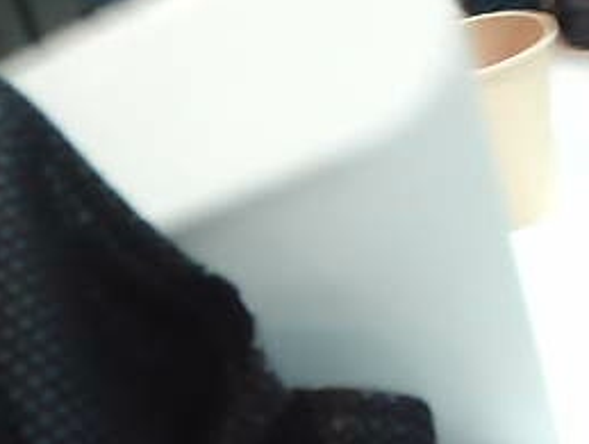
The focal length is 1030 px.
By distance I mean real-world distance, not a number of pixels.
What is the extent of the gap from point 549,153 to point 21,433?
18.59 inches

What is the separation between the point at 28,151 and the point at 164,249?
15mm

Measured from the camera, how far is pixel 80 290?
0.080m

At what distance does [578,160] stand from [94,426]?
52.6 cm

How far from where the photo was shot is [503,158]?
1.660ft

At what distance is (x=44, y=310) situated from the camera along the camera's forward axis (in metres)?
0.076

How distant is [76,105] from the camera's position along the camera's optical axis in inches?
3.42

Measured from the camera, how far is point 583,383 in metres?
0.425

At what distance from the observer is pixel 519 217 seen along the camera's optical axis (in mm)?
527

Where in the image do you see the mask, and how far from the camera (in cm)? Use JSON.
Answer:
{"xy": [44, 329], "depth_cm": 7.6}

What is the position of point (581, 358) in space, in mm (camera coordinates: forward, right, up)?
(436, 117, -55)

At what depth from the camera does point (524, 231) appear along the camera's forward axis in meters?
0.529

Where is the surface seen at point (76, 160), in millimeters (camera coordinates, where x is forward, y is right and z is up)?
(82, -17, 5)

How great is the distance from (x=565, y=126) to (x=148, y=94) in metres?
0.553

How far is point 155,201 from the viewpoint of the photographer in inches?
3.44
